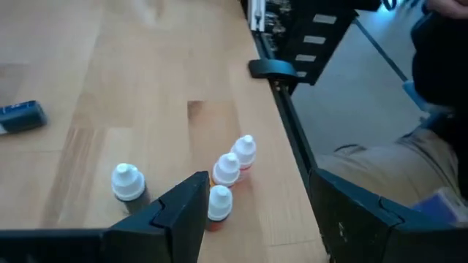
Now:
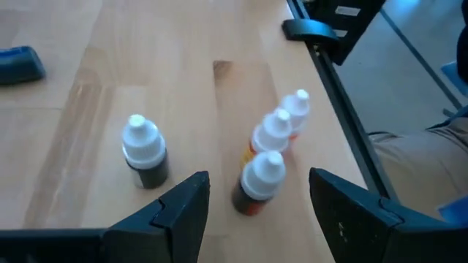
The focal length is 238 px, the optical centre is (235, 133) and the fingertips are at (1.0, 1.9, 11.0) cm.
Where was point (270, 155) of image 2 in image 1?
[219, 189]
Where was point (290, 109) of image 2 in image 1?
[240, 150]
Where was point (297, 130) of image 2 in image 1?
[249, 163]
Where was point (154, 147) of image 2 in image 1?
[136, 184]
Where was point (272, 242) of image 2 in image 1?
[230, 252]
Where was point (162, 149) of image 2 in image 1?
[142, 184]
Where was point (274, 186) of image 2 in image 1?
[226, 210]
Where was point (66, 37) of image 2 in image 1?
[62, 86]
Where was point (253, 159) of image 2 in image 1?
[210, 191]
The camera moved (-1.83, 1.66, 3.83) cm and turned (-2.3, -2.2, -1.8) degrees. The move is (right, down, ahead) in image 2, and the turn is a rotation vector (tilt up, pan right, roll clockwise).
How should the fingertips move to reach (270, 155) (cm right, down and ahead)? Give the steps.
In image 1: (219, 189)
Lens distortion: small
Corrected for the turn = (219, 189) rotated by (2.3, 2.2, 1.8) degrees = (227, 179)
Shift in x = 227 - 270 = -43 px
Pixels from centre = 227 - 235 = -8 px
Depth = (focal length * move right - pixels from centre * move ahead) / shift = (238 * (-1.83) - (-8) * 3.83) / (-43) = (-435.54 - (-30.64)) / (-43) = -404.9 / (-43) = 9.4 cm
Right of the camera = (x - centre x) * depth / focal length = (270 - 235) * 9.4 / 238 = 1.4 cm
Down from the camera = (y - centre y) * depth / focal length = (155 - 133) * 9.4 / 238 = 0.9 cm
Offset = (right, down, depth) - fingertips = (1.4, 0.9, 9.4) - (1.0, 1.9, 11.0) = (0.4, -1.0, -1.6) cm
If I closed now, would that point be between the fingertips? maybe
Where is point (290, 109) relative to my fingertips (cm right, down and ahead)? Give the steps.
In image 1: (240, 150)
Lens distortion: small
Corrected for the turn = (240, 150) rotated by (2.3, 2.2, 1.8) degrees = (249, 141)
Shift in x = 249 - 290 = -41 px
Pixels from centre = 249 - 235 = 14 px
Depth = (focal length * move right - pixels from centre * move ahead) / shift = (238 * (-1.83) - 14 * 3.83) / (-41) = (-435.54 - 53.62) / (-41) = -489.16 / (-41) = 11.9 cm
Right of the camera = (x - centre x) * depth / focal length = (290 - 235) * 11.9 / 238 = 2.8 cm
Down from the camera = (y - centre y) * depth / focal length = (109 - 133) * 11.9 / 238 = -1.2 cm
Offset = (right, down, depth) - fingertips = (2.8, -1.2, 11.9) - (1.0, 1.9, 11.0) = (1.8, -3.1, 0.9) cm
If I closed now, would that point be between the fingertips? no
